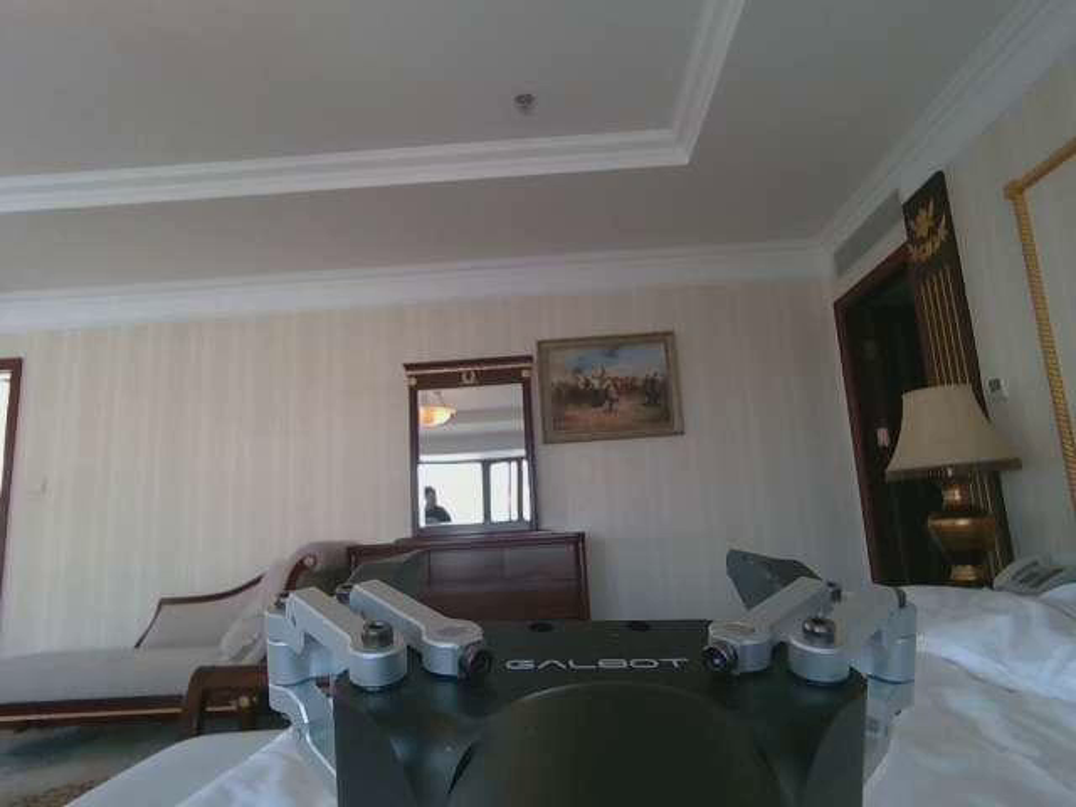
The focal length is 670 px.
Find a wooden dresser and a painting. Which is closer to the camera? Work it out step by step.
Wooden dresser: at (495, 575), depth ≈ 323.1 cm
Painting: at (611, 387), depth ≈ 386.6 cm
Depths: 323.1 < 386.6
Closer: wooden dresser
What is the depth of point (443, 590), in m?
3.222
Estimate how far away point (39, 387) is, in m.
3.955
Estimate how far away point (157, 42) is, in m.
2.290
